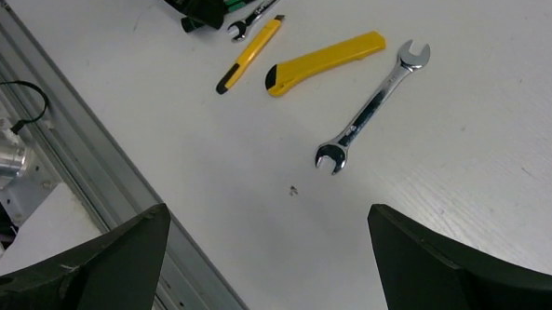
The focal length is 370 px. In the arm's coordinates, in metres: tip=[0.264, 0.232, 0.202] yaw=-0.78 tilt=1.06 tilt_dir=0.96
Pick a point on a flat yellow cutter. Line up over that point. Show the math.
Flat yellow cutter: at (329, 60)
Spot straight below the gripper: (338, 221)
Gap right in the picture ≈ 0.000 m
Gap up in the picture ≈ 0.158 m
Picture right, in the arm's axes = (cos(yaw), sin(yaw)) = (cos(-0.78), sin(-0.78)) = (0.711, -0.703)
Picture up, in the arm's axes = (-sin(yaw), cos(yaw)) = (0.703, 0.711)
Move = gap right × picture right + gap up × picture up = 0.000 × (0.711, -0.703) + 0.158 × (0.703, 0.711) = (0.111, 0.112) m
New position = tip + move = (0.264, 0.232) + (0.111, 0.112) = (0.375, 0.344) m
Length of the move = √(0.111² + 0.112²) = 0.158 m
Lined up before the move (within 0.02 m)? 0.158 ≥ 0.02, so no
